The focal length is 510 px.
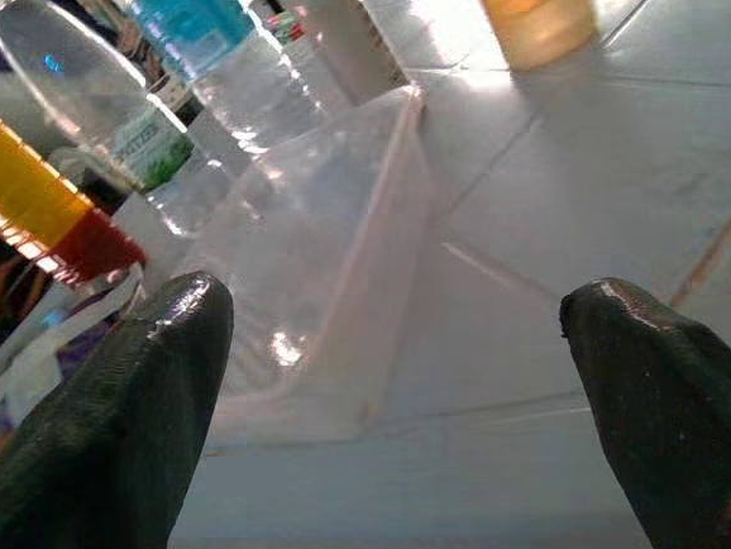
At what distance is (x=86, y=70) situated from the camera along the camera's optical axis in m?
0.34

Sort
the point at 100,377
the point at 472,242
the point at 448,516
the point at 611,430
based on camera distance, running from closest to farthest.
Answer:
the point at 100,377, the point at 611,430, the point at 448,516, the point at 472,242

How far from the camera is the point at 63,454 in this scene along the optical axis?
0.05 meters

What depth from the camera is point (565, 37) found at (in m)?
0.27

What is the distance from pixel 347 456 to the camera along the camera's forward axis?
7.01 inches

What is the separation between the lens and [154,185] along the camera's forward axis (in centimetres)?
38.2

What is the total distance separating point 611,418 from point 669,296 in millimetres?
80

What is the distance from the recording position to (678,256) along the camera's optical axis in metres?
0.15

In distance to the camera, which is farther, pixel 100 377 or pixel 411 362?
pixel 411 362

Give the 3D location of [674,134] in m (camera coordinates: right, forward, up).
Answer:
(0.114, 0.187, 0.051)

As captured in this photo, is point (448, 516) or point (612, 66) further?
point (612, 66)

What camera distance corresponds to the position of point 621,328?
0.264 feet

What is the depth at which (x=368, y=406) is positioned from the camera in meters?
0.19

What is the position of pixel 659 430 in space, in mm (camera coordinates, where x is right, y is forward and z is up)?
(42, 73, -22)

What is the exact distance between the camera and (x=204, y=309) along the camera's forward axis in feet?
0.28

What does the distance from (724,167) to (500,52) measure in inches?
7.68

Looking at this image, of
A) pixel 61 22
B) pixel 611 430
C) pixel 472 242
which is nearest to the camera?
pixel 611 430

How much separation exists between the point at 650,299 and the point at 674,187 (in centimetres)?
11.1

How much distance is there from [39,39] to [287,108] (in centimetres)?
16.5

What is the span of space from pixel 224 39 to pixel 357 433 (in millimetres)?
261

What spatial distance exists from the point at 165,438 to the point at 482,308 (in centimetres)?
13.5

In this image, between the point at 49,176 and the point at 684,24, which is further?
the point at 49,176

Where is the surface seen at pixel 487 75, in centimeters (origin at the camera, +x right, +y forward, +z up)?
(7.5, 31.4, 12.2)
